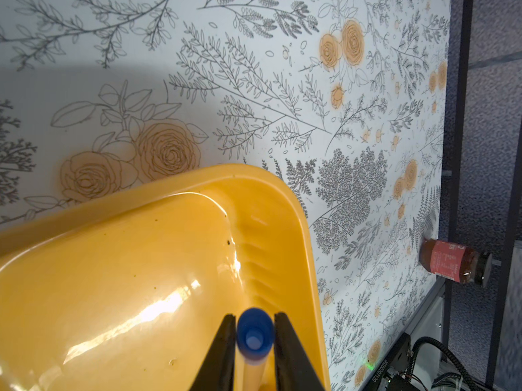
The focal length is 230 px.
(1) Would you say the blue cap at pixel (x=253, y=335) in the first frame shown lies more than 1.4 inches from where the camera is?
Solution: Yes
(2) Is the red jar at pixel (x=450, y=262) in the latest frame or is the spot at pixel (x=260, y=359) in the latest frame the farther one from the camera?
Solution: The red jar at pixel (x=450, y=262) in the latest frame
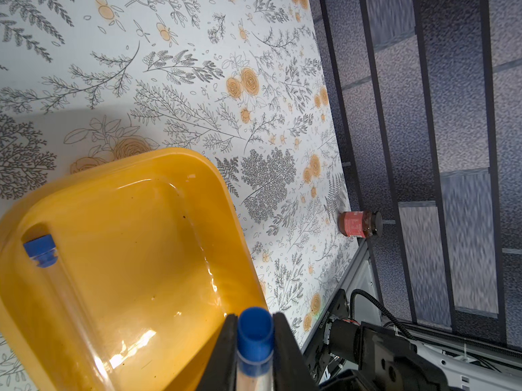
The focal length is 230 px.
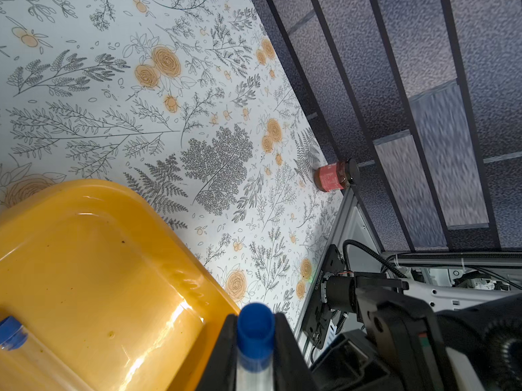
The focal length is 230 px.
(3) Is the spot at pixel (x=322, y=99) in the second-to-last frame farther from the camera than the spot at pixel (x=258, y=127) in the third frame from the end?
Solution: Yes
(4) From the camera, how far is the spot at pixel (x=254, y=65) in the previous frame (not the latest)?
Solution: Approx. 14.2 inches
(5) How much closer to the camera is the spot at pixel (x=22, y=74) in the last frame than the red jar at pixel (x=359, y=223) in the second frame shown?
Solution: 12.7 inches
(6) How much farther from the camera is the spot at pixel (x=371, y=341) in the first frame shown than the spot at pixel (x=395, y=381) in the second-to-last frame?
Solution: 7.9 inches
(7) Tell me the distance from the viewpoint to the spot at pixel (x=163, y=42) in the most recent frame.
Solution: Approx. 11.8 inches
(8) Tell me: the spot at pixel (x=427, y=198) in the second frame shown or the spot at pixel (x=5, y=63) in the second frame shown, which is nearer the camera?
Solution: The spot at pixel (x=5, y=63) in the second frame shown
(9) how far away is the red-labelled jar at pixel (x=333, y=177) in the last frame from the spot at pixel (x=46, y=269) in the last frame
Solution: Approx. 18.2 inches
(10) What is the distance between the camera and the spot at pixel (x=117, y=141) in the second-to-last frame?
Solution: Approx. 8.2 inches
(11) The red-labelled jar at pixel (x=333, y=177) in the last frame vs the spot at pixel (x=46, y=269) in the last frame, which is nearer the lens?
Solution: The spot at pixel (x=46, y=269) in the last frame
